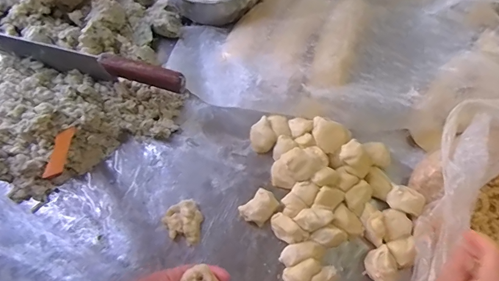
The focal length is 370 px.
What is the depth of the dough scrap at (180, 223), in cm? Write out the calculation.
Opposite edges: (188, 199), (188, 245)
Physical size ≈ 6.2 cm
Size in pixels = 245 - 199 = 46 px
Distance from the camera = focal length · physical size / size in pixels = 370 · 6.2 / 46 = 49.9 cm
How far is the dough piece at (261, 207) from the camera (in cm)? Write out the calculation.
Opposite edges: (244, 220), (273, 194)
Physical size ≈ 5.3 cm
Size in pixels = √((273 - 244)² + (220 - 194)²) = 39 px
Distance from the camera = focal length · physical size / size in pixels = 370 · 5.3 / 39 = 50.3 cm
